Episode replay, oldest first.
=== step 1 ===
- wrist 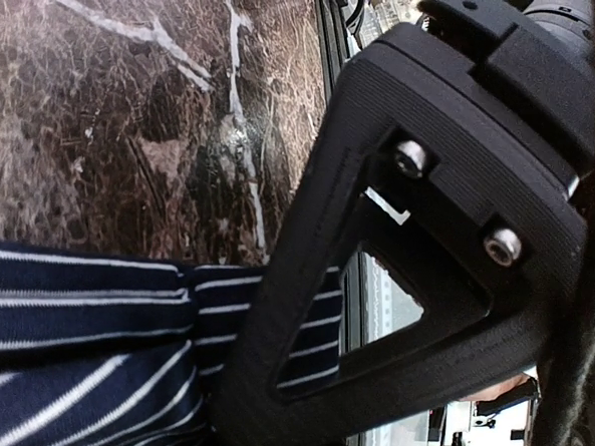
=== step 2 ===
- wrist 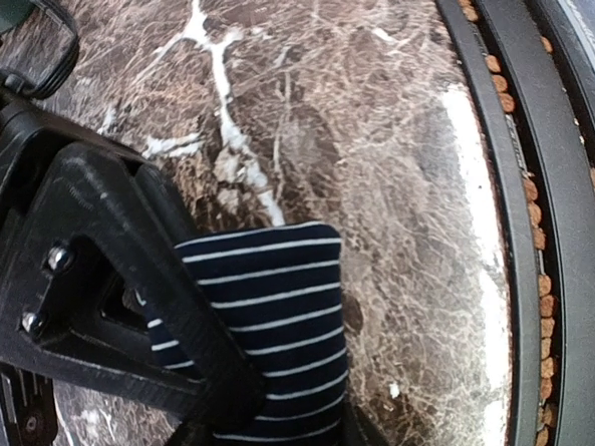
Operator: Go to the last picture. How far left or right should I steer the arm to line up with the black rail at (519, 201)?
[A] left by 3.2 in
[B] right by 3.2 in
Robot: [B] right by 3.2 in
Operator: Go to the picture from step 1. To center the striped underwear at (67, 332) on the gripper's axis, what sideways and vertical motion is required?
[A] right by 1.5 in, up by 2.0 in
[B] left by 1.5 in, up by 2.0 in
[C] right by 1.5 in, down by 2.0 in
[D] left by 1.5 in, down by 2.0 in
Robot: [B] left by 1.5 in, up by 2.0 in
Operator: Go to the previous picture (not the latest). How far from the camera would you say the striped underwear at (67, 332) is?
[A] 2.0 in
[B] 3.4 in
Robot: [A] 2.0 in
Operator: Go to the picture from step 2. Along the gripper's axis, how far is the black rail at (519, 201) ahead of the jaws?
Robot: 1.1 in
